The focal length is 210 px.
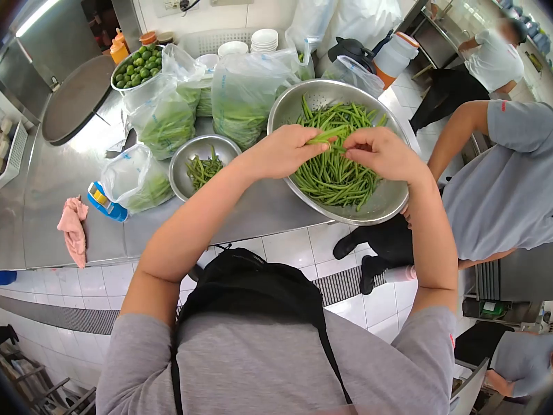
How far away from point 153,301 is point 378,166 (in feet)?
1.058

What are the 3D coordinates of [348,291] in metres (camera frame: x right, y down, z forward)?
(0.540, 0.634, 1.452)

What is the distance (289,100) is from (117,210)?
0.436 metres

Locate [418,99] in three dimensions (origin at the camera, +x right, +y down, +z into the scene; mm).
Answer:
(1793, -1381, 2002)

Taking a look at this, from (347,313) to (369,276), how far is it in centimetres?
31.7

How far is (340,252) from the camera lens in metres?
1.391

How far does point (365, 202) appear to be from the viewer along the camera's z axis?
1.454 feet

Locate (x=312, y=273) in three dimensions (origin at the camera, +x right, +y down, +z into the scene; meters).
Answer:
(0.235, 0.438, 1.360)

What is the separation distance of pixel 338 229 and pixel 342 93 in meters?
1.078

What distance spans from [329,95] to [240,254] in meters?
0.434

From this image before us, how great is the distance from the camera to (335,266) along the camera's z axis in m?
1.365

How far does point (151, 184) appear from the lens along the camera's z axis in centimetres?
36.0

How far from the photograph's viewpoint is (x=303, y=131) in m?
0.247

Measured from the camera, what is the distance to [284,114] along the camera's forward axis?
0.418 m

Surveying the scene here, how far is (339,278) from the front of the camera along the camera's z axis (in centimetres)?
144.0

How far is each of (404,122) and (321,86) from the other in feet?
1.327

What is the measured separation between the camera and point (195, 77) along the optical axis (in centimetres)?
34.7

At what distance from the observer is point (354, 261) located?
1401mm
